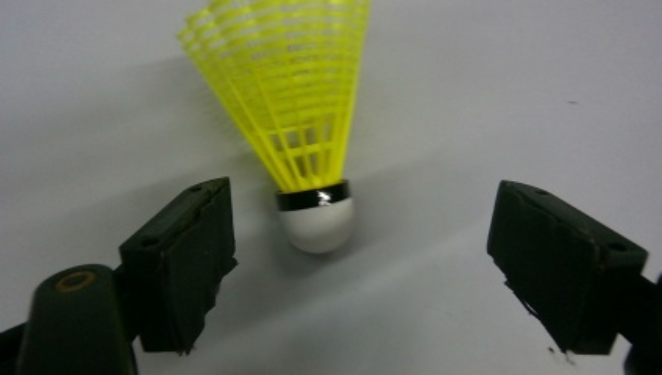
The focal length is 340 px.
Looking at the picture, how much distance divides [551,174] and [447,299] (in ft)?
0.27

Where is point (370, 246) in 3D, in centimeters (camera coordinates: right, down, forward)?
(1.6, 2.3, 13.5)

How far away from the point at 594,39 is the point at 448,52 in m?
0.09

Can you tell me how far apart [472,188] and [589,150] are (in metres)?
0.07

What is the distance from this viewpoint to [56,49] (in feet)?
0.40

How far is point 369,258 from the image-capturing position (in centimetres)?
13.4

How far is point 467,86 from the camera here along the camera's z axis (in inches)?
6.36

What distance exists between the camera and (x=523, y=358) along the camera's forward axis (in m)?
0.14

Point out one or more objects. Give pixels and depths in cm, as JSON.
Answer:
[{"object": "shuttlecock", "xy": [306, 133], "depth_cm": 10.7}]

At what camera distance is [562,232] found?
2.85 inches

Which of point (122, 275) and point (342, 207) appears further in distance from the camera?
point (342, 207)

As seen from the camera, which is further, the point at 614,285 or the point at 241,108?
the point at 241,108

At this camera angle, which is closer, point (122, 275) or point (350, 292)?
point (122, 275)

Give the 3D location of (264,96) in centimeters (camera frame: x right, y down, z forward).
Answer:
(-2.0, -2.7, 10.0)

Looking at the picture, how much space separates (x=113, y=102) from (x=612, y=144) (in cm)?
23.2

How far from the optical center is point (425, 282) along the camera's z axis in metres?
0.14

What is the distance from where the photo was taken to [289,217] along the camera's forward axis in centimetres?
11.1

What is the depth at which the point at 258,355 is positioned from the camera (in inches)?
4.66
